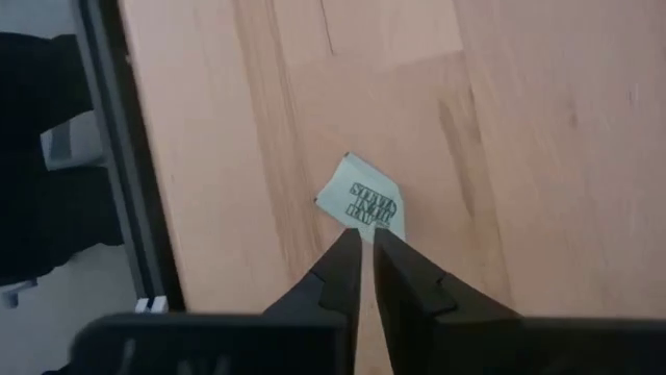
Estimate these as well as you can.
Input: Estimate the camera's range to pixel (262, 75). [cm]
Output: 20.6 centimetres
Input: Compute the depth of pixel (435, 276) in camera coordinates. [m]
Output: 0.071 metres
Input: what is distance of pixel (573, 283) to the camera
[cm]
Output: 18.0 centimetres
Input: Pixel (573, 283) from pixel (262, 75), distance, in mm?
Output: 211 millimetres
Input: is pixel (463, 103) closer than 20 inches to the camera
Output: yes
